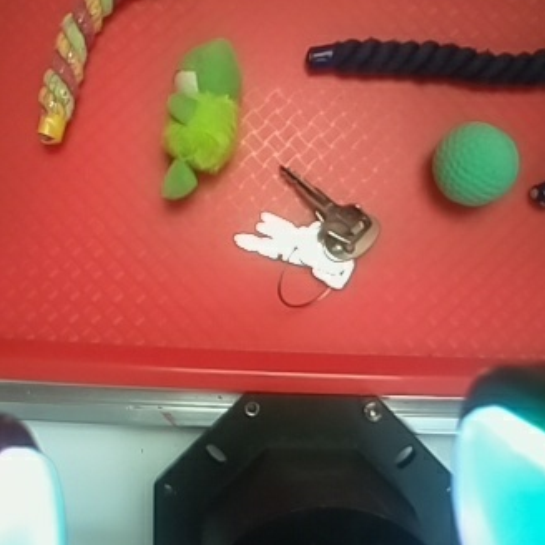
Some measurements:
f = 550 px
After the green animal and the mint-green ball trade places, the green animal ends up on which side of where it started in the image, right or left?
right

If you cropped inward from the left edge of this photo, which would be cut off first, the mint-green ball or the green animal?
the green animal

